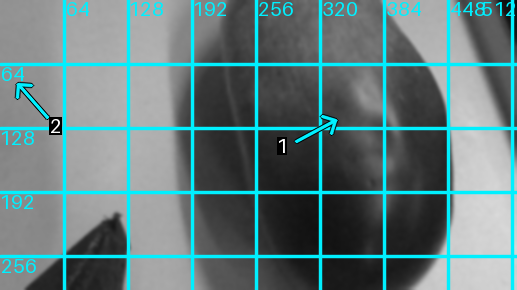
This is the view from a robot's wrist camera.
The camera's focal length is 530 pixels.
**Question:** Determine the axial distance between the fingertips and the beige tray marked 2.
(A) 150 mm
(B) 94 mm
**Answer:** (B)

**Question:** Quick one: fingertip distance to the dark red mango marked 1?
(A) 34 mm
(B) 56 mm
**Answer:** (A)

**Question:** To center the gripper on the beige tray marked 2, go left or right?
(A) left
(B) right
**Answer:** (A)

